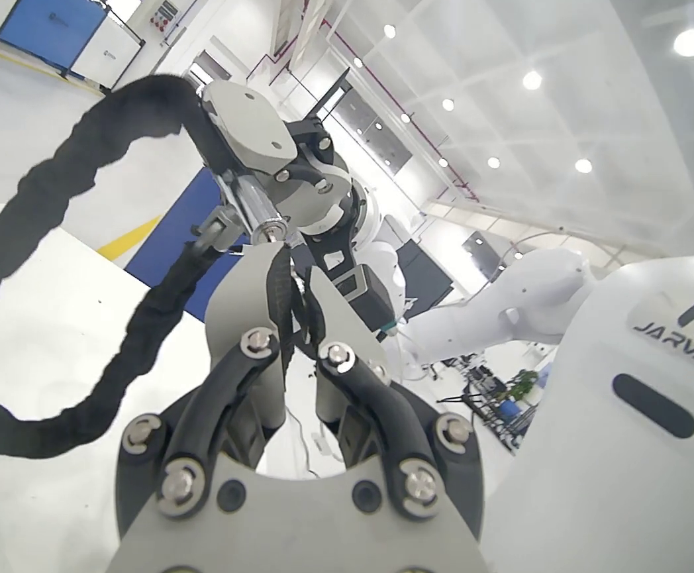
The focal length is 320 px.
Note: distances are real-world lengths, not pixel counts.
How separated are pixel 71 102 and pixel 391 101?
5.119 meters

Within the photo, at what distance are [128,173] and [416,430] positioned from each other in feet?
11.337

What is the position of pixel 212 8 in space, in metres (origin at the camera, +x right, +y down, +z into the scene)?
(-1.535, -3.231, 3.255)

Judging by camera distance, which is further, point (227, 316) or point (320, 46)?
point (320, 46)

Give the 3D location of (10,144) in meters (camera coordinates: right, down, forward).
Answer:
(-2.059, -0.875, 1.559)

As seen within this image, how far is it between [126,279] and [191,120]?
0.574 meters

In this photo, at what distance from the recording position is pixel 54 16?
8.122ft

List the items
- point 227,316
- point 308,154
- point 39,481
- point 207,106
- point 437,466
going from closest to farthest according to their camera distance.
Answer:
point 437,466 → point 227,316 → point 207,106 → point 308,154 → point 39,481

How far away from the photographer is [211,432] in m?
0.067

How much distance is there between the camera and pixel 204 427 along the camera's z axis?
6.6 centimetres

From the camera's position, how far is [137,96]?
139 mm

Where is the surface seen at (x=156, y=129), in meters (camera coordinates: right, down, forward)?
(-0.100, -0.083, 0.150)

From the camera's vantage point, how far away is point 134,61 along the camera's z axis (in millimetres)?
3644

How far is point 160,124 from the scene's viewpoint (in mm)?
148

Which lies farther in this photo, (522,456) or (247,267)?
(522,456)

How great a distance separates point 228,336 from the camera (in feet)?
0.312

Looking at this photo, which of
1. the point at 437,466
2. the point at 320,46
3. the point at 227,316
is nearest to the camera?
the point at 437,466

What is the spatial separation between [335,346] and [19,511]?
347mm

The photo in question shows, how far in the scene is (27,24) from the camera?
2.308 metres

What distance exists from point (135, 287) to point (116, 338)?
0.165 meters

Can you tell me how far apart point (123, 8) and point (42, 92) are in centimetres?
259.4

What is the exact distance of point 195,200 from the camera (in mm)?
1021
